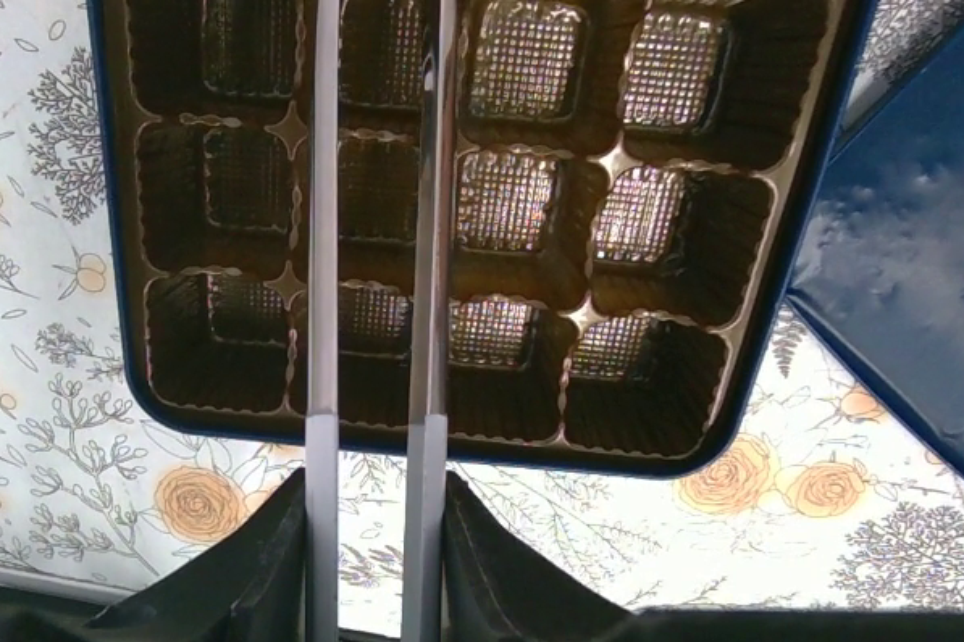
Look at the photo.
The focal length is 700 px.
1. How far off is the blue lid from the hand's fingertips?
0.211 m
